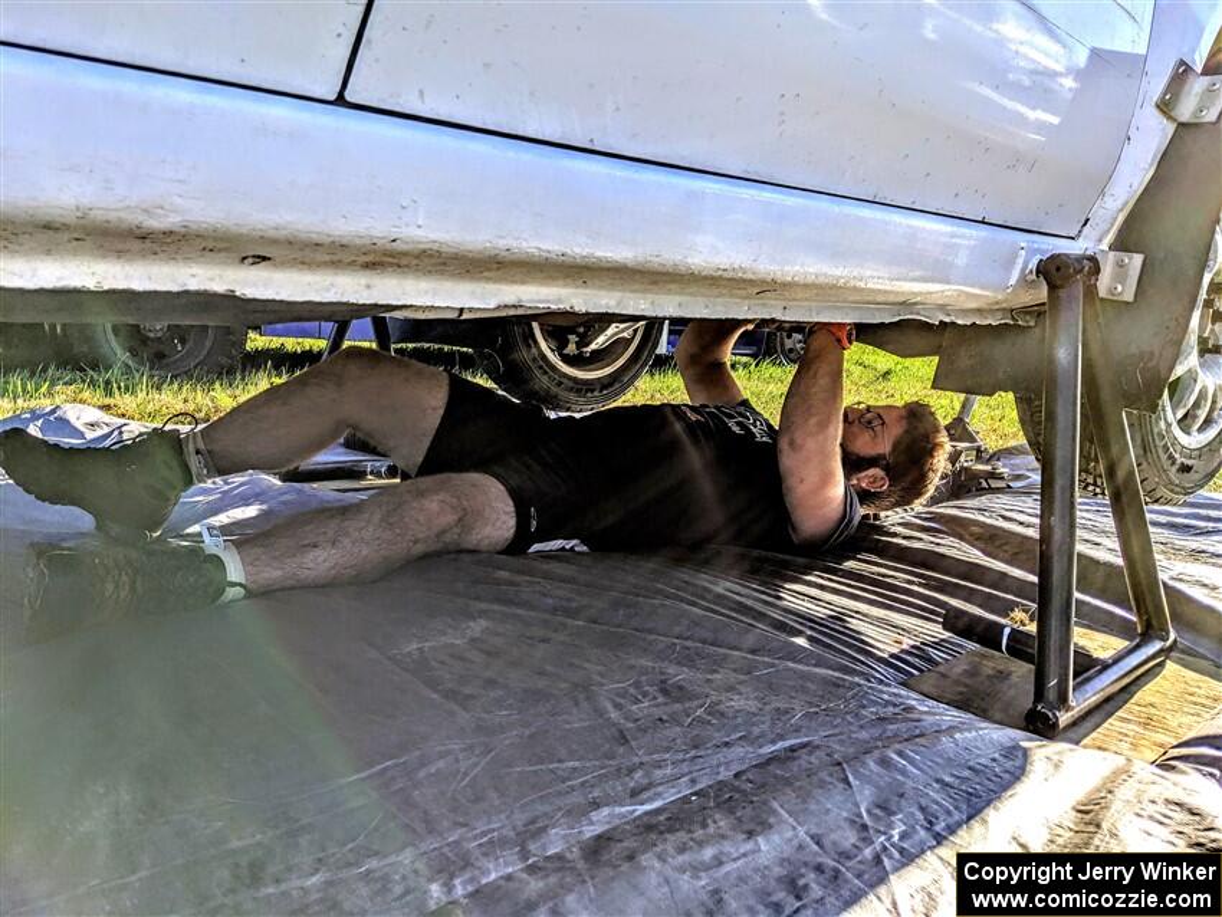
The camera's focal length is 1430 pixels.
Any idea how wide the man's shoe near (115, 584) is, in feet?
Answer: ~0.3 feet
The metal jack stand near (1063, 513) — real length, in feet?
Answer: ~2.0 feet
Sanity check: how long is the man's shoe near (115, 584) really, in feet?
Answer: ~0.8 feet
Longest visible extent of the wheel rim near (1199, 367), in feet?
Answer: ~1.3 feet
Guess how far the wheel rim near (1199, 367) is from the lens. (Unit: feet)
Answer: ~7.9 feet
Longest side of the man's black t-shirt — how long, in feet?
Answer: ~2.3 feet
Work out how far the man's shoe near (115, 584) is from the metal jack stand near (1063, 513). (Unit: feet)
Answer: ~4.0 feet
